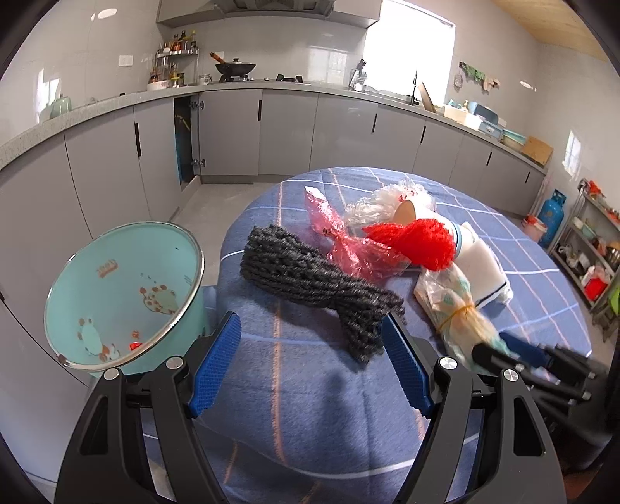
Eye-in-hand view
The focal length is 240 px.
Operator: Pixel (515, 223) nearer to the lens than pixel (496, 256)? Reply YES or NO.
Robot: NO
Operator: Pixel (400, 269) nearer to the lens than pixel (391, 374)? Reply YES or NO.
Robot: NO
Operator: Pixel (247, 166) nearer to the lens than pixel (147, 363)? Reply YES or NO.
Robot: NO
